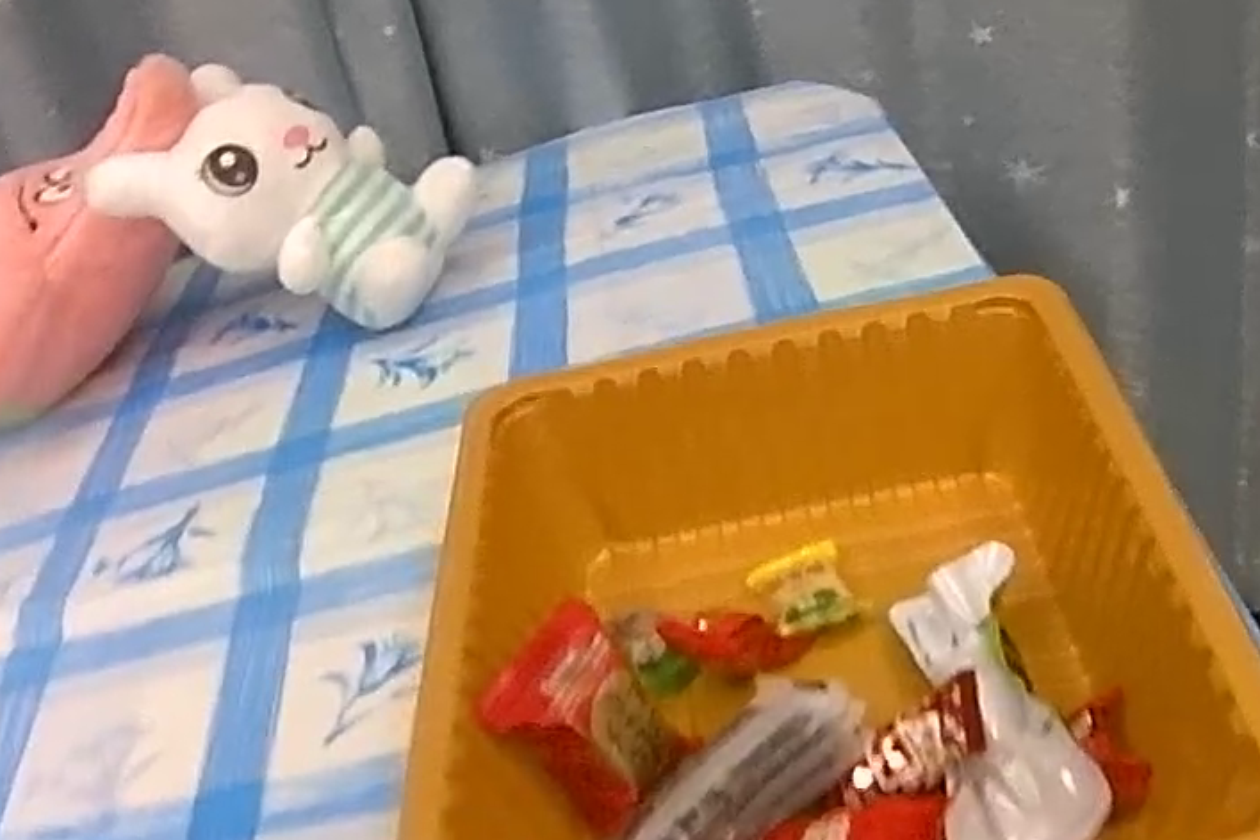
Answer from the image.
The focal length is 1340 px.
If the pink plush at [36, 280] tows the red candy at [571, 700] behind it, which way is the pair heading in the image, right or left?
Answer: left
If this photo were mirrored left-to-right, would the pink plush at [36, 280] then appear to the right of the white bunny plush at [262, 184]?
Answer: yes
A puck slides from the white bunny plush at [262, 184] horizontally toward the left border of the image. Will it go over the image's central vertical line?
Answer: no
